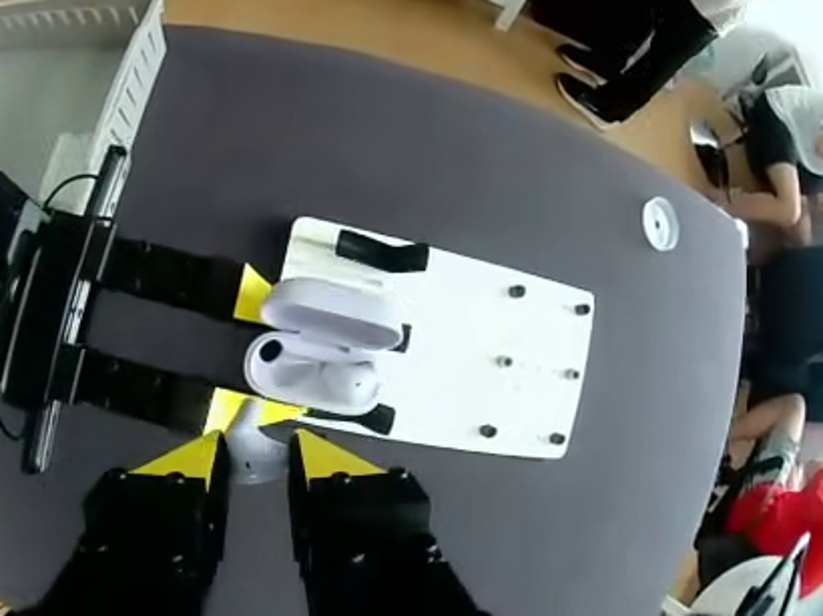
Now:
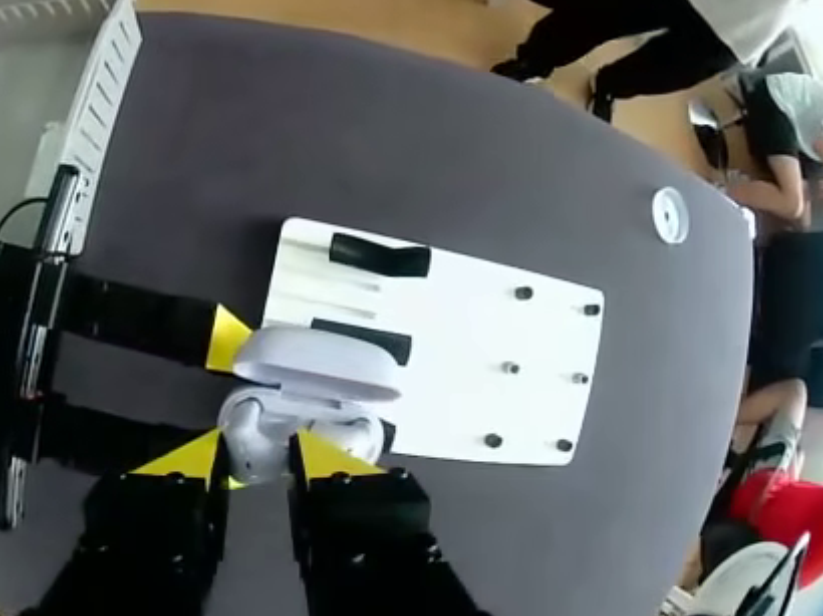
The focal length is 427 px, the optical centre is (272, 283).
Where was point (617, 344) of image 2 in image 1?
[608, 344]
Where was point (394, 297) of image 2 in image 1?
[395, 292]
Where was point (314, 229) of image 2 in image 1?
[322, 228]
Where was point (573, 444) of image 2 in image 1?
[565, 438]
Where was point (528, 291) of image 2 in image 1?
[521, 290]
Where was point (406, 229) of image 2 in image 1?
[407, 230]
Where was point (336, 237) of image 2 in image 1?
[342, 234]
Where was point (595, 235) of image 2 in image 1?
[586, 240]
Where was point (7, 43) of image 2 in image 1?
[36, 47]
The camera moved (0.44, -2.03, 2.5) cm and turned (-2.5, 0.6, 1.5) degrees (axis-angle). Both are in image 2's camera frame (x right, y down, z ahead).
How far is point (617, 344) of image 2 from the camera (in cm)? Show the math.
Match in image 1: (608, 344)
Lens distortion: too large to triangulate
Depth ≈ 30.0 cm
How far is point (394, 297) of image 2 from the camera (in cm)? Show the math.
Match in image 1: (395, 292)
Lens distortion: small
With the camera's turn undone = (395, 292) rotated by (2.5, -0.6, -1.5) degrees = (390, 270)
Shift in y = 270 - 297 = -27 px
Pixels from centre = 270 - 283 = -13 px
Depth = (focal length · move down - pixels from centre · move ahead) / shift = (427 · (-2.03) - (-13) · 2.5) / (-27) = (-866.81 - (-32.5)) / (-27) = -834.31 / (-27) = 30.9 cm
